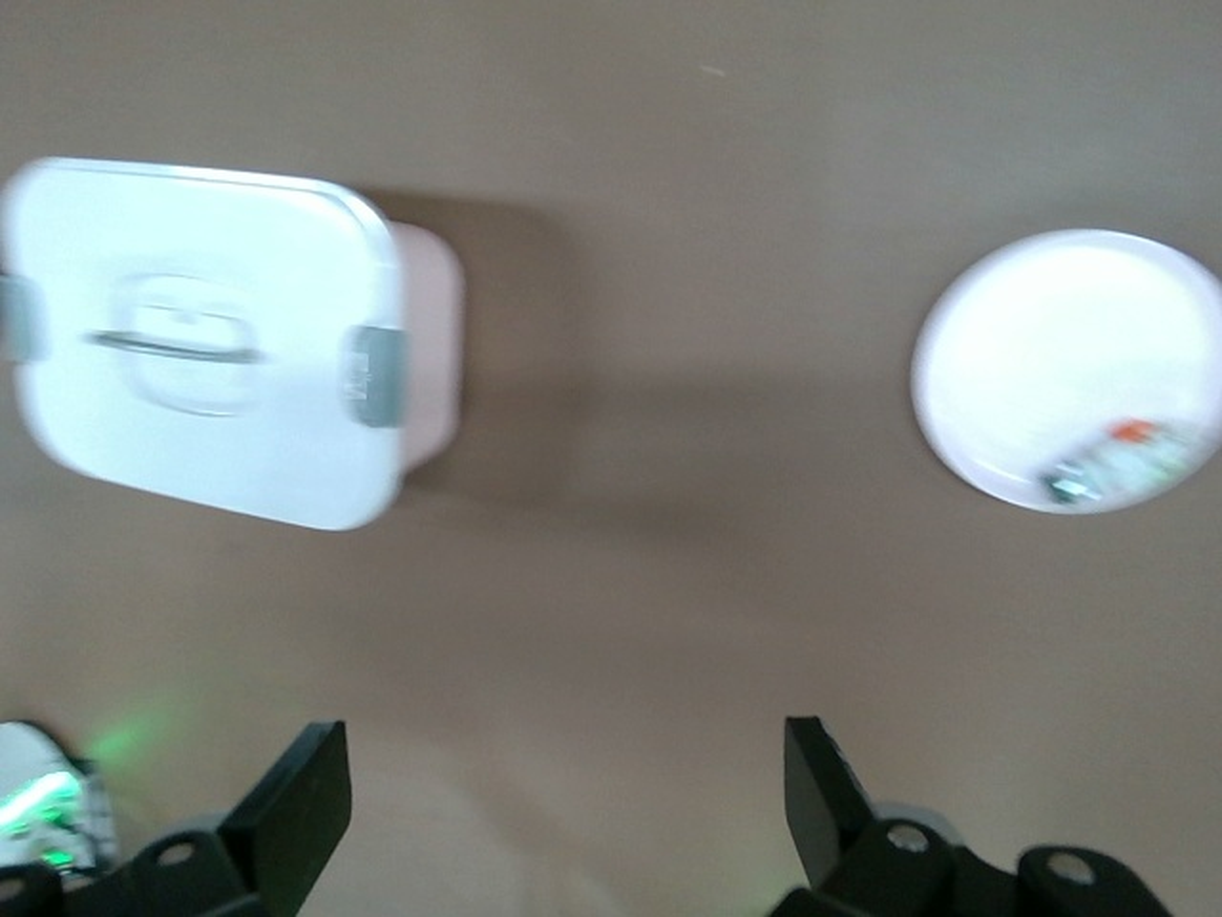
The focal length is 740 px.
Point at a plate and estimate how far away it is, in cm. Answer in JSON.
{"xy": [1066, 363], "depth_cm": 49.1}
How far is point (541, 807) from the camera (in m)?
0.722
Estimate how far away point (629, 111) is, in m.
0.542
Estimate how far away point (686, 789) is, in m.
0.668
